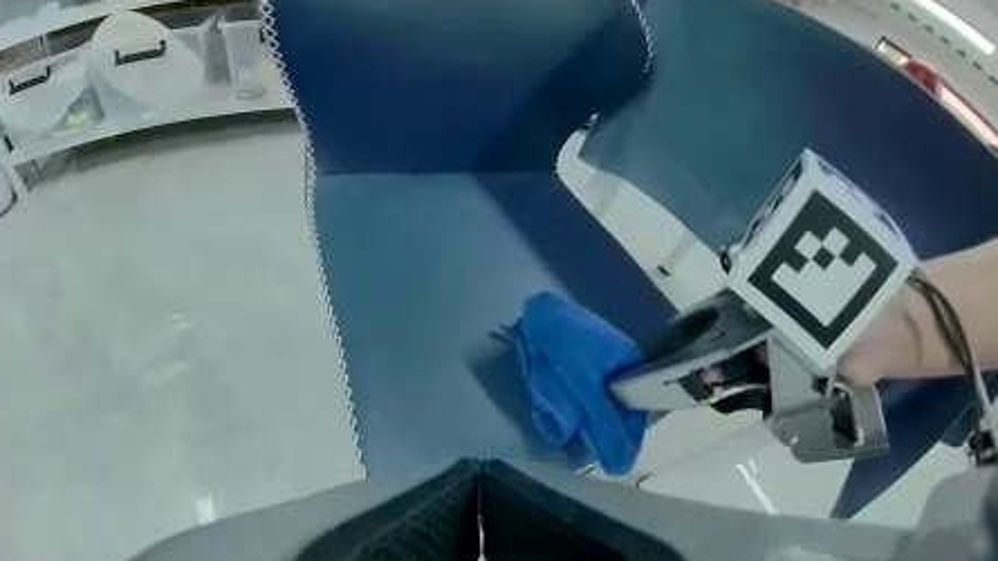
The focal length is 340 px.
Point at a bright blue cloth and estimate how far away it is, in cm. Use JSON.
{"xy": [573, 375], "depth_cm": 23.7}
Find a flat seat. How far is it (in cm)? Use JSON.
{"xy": [436, 290], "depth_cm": 31.4}
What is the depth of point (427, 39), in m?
0.303
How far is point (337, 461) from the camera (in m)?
0.576
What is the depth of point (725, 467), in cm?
70.4
